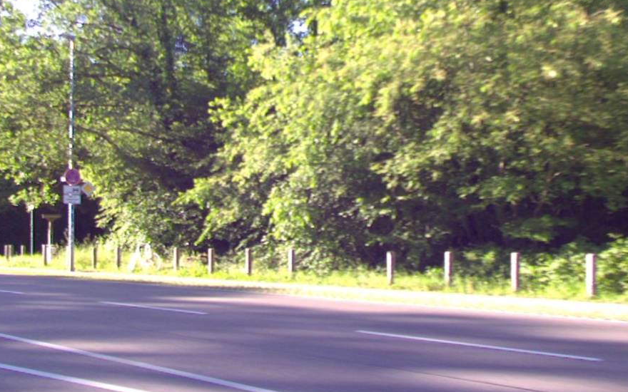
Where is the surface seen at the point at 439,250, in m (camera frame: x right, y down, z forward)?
(3.32, 1.41, 19.04)

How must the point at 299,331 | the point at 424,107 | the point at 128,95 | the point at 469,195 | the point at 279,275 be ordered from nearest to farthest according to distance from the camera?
1. the point at 299,331
2. the point at 469,195
3. the point at 424,107
4. the point at 279,275
5. the point at 128,95

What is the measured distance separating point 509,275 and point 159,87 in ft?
59.9

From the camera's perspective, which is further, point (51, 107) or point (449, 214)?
point (51, 107)

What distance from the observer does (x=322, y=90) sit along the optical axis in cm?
1885

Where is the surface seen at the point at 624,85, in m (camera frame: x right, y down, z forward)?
(6.64, -2.28, 15.70)

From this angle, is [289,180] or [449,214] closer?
[449,214]

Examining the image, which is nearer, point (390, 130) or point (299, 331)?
point (299, 331)

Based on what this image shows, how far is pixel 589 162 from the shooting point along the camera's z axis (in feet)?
48.3

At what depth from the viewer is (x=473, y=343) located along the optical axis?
8.55 m

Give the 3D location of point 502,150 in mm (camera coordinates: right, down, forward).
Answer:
(4516, -1047, 17385)

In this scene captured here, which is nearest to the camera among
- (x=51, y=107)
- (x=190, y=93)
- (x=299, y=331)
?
(x=299, y=331)

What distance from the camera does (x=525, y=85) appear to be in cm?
1422

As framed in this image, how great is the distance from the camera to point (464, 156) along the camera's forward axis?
17.5 metres

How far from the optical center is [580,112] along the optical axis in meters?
14.4

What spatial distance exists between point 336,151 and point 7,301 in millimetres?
9568

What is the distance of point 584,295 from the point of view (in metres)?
14.7

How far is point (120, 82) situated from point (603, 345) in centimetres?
2535

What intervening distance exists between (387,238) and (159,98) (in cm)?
1476

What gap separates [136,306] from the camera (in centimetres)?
1330

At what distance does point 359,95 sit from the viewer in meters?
18.1

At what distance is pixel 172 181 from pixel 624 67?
65.0 ft

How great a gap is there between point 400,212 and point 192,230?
1276 cm
